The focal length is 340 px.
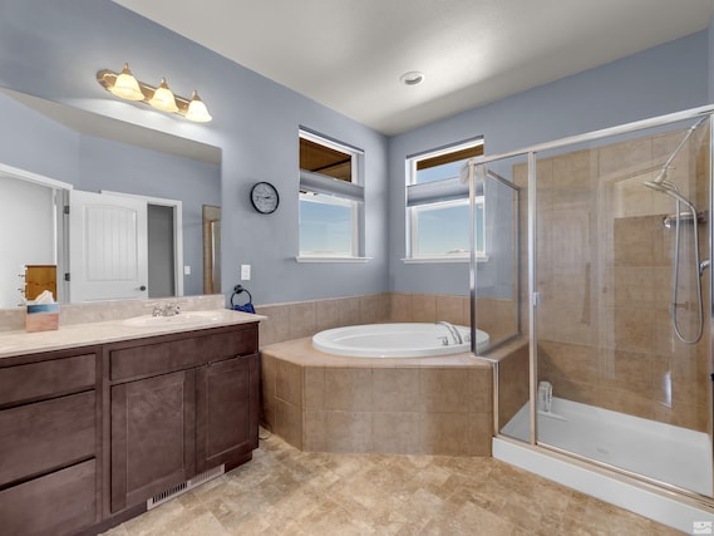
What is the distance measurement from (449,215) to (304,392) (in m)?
2.26

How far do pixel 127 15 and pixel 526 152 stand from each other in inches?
99.3

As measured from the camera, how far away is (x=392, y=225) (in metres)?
3.78

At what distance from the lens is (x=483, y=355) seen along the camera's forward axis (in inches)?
87.3

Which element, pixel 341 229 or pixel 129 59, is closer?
pixel 129 59

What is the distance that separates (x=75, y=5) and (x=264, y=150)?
4.17 feet

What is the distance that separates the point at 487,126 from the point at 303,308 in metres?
2.33

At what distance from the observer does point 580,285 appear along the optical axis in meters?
2.36

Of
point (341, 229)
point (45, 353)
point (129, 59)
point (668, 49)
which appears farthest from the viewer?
point (341, 229)

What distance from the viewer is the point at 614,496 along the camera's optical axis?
1.69 m

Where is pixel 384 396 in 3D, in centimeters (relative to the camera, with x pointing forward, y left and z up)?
(209, -17, -79)

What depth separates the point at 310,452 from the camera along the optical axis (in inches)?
82.4

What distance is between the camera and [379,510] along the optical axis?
1.62 m

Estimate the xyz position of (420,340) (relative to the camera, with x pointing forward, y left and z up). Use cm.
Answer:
(309, -57, -66)

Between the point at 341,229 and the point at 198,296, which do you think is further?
the point at 341,229

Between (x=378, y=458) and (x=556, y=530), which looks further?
(x=378, y=458)

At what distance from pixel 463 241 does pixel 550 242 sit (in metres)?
1.06

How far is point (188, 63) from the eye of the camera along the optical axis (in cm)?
221

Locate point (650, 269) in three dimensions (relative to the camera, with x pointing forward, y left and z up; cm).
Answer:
(213, -178, -1)

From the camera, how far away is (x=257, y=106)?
8.53ft

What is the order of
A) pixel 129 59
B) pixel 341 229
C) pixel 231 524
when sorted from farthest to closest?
pixel 341 229, pixel 129 59, pixel 231 524

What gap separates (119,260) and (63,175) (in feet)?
1.65

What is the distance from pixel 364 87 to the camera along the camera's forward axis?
2784mm
